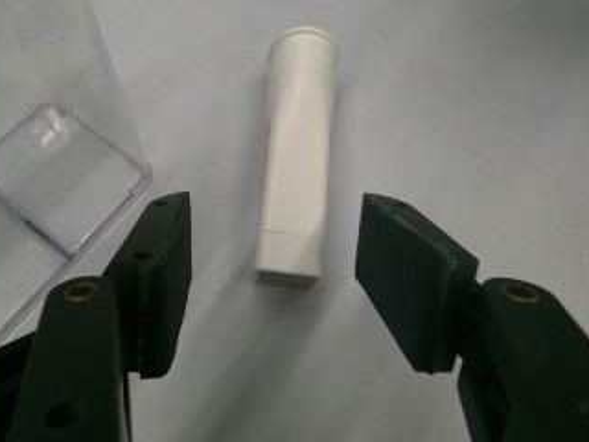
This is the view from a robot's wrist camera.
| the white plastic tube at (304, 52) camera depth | 0.138 m. |
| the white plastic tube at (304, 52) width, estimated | 0.019 m. |
